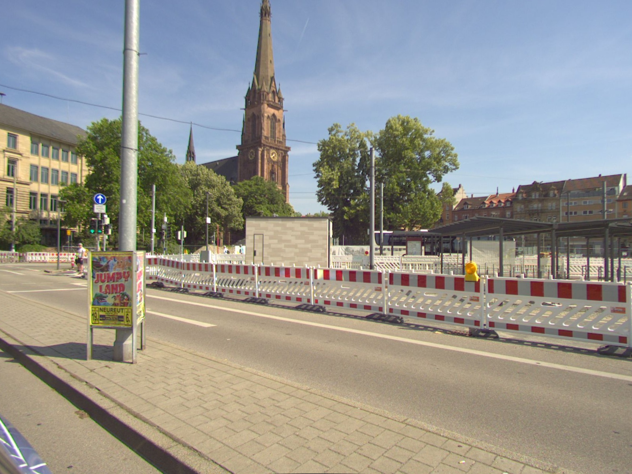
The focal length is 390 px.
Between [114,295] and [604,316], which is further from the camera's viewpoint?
[114,295]

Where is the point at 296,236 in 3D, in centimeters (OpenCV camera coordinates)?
(-83, -5, 1737)

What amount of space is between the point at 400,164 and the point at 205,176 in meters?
33.4

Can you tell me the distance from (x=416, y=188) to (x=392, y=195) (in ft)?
12.4

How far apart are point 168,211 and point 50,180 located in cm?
2495

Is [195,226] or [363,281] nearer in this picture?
[363,281]

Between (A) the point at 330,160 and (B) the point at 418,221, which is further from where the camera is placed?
(A) the point at 330,160

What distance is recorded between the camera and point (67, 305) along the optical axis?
10102 millimetres

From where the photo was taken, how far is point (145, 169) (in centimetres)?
5758

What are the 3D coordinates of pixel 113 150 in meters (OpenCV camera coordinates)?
(-29.24, -12.18, 56.99)

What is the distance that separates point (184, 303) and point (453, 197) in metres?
54.4

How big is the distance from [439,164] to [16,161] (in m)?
64.0

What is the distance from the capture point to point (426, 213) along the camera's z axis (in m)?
52.9

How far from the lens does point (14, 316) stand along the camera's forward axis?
766 centimetres

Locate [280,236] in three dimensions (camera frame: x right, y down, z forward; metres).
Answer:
(-1.56, -0.05, 17.44)

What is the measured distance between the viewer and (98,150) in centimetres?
5870

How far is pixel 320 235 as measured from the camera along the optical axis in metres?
17.2

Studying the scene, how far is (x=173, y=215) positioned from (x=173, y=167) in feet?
22.9

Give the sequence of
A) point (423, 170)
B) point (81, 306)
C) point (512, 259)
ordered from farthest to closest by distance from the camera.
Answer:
1. point (423, 170)
2. point (512, 259)
3. point (81, 306)

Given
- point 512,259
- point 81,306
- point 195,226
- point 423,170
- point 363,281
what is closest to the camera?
point 363,281

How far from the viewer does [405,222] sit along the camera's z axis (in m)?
52.0

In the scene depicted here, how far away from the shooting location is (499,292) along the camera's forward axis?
704 centimetres

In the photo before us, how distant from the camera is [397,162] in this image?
56.4m
